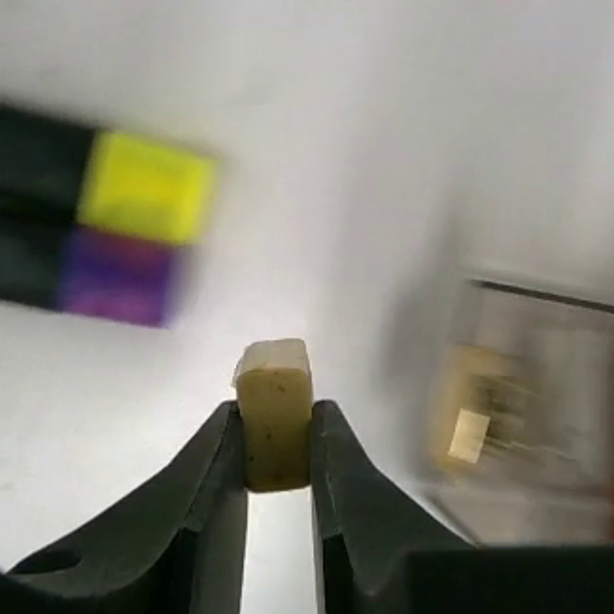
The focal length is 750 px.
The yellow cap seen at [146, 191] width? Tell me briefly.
The width across the yellow cap seen at [146, 191] works out to 3.5 cm.
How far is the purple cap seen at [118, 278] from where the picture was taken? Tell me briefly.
The distance from the camera to the purple cap seen at [118, 278] is 21.5 cm.
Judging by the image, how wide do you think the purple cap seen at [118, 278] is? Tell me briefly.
Edge to edge, the purple cap seen at [118, 278] spans 3.1 cm.
